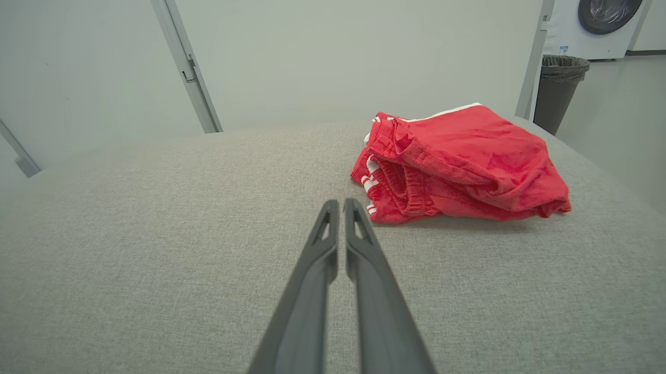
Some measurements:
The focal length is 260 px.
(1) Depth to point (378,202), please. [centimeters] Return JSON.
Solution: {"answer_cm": 24.9}
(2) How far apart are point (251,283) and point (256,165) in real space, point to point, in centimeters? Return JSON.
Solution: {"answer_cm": 18.0}
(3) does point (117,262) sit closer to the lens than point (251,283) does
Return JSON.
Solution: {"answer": false}
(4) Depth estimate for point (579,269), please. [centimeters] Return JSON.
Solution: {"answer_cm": 19.5}
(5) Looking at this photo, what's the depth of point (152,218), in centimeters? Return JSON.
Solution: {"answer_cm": 29.5}
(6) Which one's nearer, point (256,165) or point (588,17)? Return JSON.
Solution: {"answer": "point (256,165)"}
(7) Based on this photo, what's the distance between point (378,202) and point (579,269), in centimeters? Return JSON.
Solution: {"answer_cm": 16.7}
